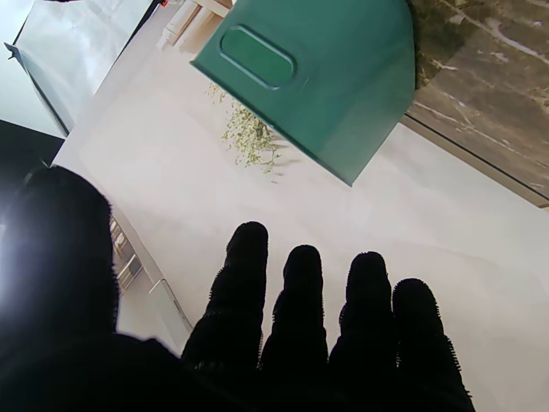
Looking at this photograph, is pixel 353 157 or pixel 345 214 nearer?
pixel 353 157

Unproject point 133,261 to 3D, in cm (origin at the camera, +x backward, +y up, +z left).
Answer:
(-89.4, -16.0, 40.5)

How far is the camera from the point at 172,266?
820 millimetres

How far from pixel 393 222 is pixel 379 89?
32.9 centimetres

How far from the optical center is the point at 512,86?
25.7cm

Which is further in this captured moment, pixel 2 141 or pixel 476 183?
pixel 2 141

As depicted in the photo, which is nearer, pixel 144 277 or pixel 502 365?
pixel 502 365

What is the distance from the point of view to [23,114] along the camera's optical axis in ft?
7.71

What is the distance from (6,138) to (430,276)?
313.6 centimetres

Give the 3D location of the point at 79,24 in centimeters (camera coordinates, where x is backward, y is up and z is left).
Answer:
(-185.3, 107.5, 116.1)

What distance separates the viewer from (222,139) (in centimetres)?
79.6

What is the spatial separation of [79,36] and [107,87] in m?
1.06

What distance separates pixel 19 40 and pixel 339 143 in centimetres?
262.5

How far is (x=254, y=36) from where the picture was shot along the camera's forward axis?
26.3 centimetres

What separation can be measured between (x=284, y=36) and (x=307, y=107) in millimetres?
61

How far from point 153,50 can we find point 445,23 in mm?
1024

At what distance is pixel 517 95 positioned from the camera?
0.26 meters

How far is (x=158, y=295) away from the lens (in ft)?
2.68

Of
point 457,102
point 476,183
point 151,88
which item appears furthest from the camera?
point 151,88

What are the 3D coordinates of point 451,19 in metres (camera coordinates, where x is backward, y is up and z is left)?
(-0.238, 0.142, -0.134)

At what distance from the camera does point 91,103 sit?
1166 mm

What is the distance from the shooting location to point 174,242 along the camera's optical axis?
32.69 inches

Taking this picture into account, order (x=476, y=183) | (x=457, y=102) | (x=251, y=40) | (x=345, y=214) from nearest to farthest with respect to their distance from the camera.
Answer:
(x=251, y=40)
(x=457, y=102)
(x=476, y=183)
(x=345, y=214)
